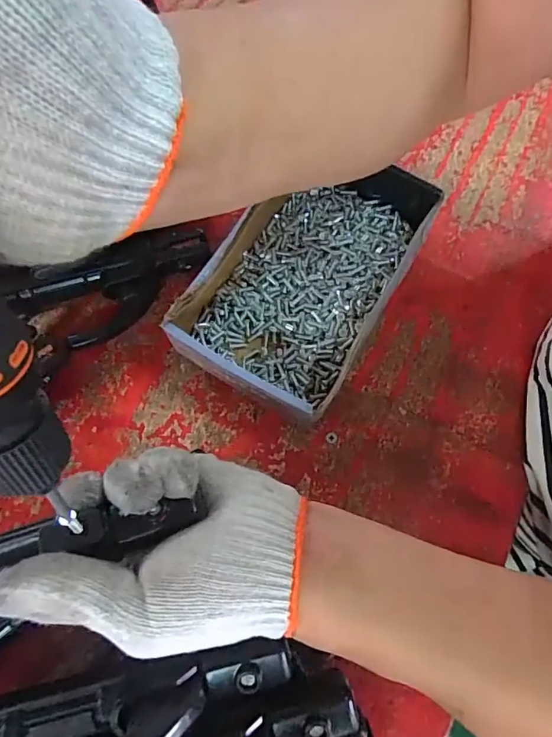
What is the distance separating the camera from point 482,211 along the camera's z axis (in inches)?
15.63

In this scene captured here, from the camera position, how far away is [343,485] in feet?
1.064

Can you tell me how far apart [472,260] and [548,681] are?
0.947 feet

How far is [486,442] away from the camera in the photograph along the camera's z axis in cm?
33.2

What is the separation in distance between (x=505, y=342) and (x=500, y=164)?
0.173 meters

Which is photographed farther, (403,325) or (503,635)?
(403,325)

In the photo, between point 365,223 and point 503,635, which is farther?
point 365,223

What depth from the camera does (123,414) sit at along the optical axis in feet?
1.124

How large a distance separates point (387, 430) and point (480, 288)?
0.469ft

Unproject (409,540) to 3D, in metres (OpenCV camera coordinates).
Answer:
(0.075, 0.096, 0.258)

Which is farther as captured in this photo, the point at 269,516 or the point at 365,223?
the point at 365,223

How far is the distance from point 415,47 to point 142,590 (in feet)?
0.920

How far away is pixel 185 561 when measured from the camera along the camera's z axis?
204 mm

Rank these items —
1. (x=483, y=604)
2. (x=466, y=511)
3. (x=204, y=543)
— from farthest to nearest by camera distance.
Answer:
1. (x=466, y=511)
2. (x=483, y=604)
3. (x=204, y=543)

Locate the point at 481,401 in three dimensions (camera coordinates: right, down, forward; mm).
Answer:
(152, 24, 342)

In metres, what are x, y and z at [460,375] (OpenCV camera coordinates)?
(0.140, 0.005, 0.351)

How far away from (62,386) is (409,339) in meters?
0.269

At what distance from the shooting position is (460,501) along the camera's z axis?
32.0cm

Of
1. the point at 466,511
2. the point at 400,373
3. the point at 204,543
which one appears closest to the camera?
the point at 204,543

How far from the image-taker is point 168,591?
0.197 meters

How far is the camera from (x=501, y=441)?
0.331 metres

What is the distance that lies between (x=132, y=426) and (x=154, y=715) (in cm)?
17.8

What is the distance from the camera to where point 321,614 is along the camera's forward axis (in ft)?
0.717
